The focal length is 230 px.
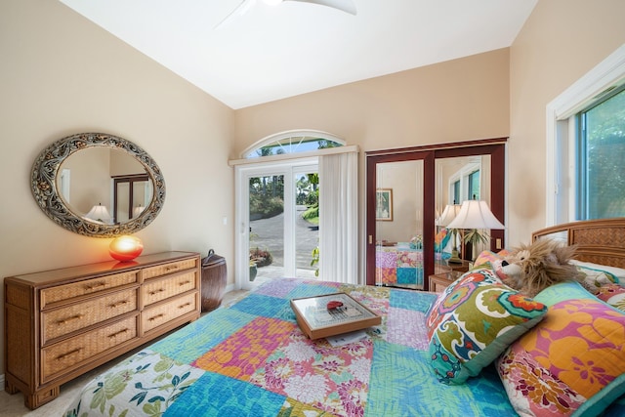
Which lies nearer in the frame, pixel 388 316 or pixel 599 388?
pixel 599 388

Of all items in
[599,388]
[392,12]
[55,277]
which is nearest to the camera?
[599,388]

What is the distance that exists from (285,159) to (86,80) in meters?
2.09

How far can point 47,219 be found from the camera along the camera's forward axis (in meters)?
1.82

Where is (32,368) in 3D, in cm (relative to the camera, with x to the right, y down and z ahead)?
(-180, 103, 145)

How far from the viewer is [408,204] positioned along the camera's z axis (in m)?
2.71

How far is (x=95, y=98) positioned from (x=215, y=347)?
2534 millimetres

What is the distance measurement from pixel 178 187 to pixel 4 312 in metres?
1.67

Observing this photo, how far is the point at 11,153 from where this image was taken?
1.65m

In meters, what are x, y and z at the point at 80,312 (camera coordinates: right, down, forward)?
(-1.70, 0.76, 1.65)

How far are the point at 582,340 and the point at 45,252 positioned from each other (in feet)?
10.2

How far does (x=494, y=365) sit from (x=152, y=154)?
10.7 feet

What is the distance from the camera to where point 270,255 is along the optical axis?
3.69m

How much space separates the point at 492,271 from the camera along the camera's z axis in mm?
1191

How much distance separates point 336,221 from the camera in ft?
9.65

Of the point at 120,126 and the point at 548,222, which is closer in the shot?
the point at 548,222

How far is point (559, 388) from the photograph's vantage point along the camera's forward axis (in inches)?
24.0

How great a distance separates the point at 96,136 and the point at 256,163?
1791 mm

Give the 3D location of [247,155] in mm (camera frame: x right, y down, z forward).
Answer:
(-1056, -858, 3668)

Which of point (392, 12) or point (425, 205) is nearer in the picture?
point (392, 12)

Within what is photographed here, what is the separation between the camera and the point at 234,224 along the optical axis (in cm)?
375

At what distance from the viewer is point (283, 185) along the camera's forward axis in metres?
3.54

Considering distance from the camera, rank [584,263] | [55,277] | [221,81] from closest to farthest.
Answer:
[584,263] → [55,277] → [221,81]
